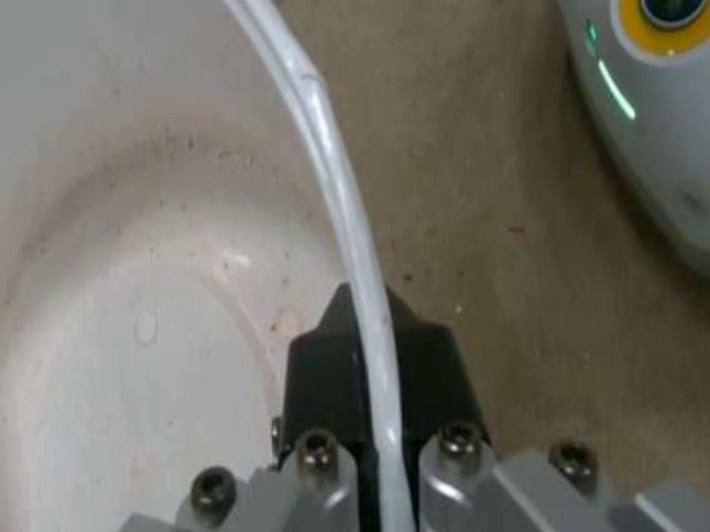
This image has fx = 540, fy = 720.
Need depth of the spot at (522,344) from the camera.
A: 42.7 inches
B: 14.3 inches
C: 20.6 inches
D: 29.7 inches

D

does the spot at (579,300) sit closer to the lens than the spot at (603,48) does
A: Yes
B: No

B

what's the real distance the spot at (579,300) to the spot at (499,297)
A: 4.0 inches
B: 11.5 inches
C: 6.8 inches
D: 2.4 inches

A

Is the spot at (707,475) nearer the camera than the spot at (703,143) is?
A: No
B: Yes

A

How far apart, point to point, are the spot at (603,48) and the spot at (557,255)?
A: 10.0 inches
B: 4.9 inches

A

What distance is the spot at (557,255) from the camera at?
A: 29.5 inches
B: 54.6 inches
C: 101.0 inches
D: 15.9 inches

A

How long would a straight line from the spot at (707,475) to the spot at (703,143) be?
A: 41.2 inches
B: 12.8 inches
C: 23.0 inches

B

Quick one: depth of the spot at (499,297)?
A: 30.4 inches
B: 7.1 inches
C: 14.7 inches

A

